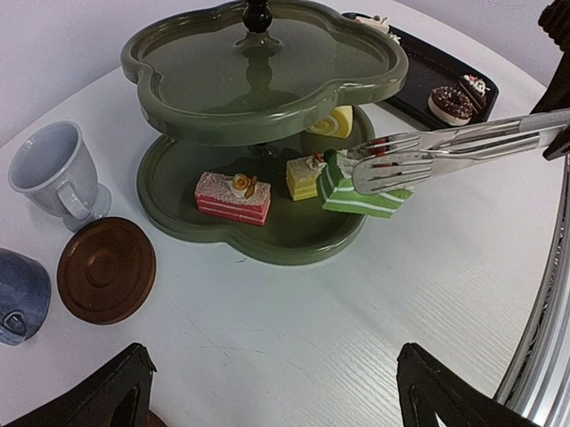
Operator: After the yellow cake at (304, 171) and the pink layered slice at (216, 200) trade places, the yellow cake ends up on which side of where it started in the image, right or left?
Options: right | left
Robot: left
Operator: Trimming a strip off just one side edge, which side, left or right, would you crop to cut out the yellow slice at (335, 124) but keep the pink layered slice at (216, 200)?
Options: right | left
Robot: right
